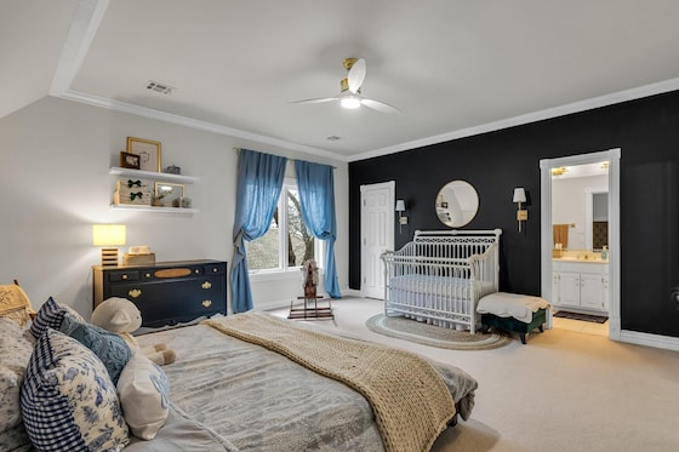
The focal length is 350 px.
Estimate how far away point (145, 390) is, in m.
1.141
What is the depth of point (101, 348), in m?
1.350
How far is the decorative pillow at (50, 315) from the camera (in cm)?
146.8
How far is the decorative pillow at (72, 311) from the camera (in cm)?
158.8
